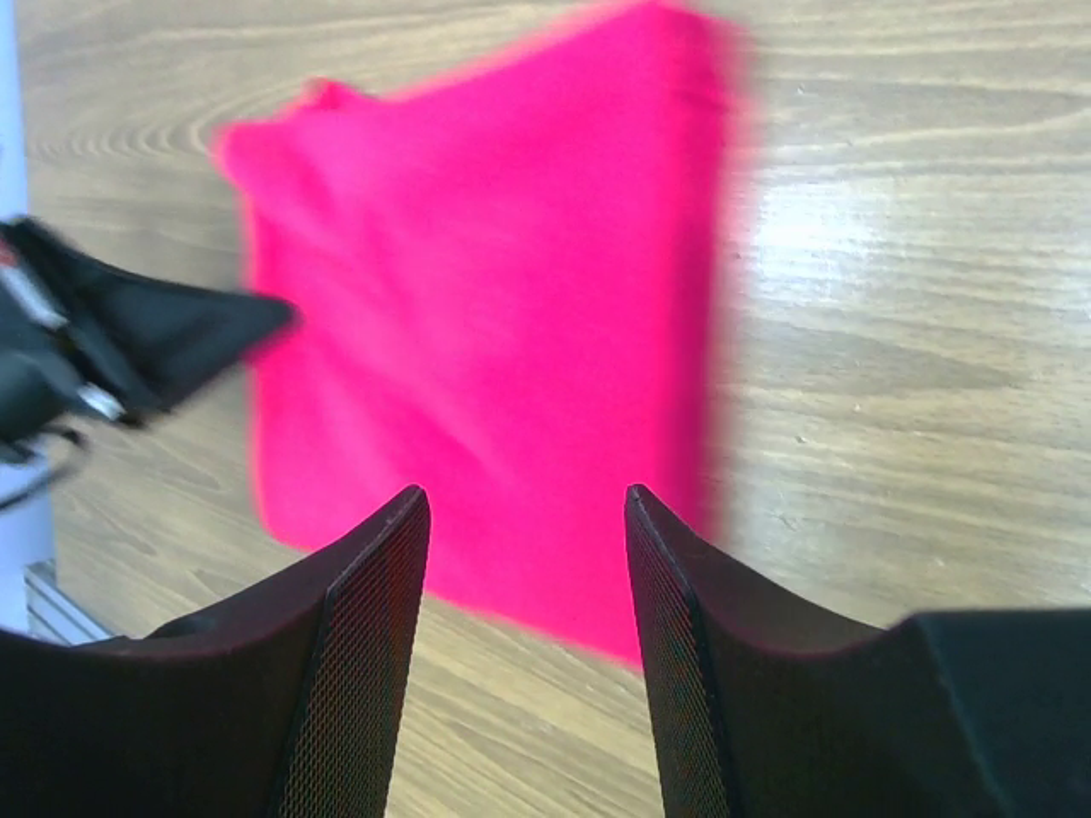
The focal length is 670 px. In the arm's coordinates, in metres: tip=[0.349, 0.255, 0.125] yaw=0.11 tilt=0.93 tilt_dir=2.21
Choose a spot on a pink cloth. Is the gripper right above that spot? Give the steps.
Pink cloth: pixel (486, 239)
Where the gripper would land: (704, 440)
Offset right in the picture ≈ -0.085 m
Offset up in the picture ≈ 0.077 m
Picture right, in the arm's axes = (cos(yaw), sin(yaw)) = (cos(0.11), sin(0.11)) = (0.994, 0.110)
Picture up, in the arm's axes = (-sin(yaw), cos(yaw)) = (-0.110, 0.994)
Move = offset right × picture right + offset up × picture up = -0.085 × (0.994, 0.110) + 0.077 × (-0.110, 0.994) = (-0.093, 0.067) m
Goal = tip + move = (0.349, 0.255) + (-0.093, 0.067) = (0.256, 0.322) m
Distance to move = √((-0.093)² + 0.067²) = 0.115 m
Lined up (within 0.02 m)? 0.115 ≥ 0.02, so no
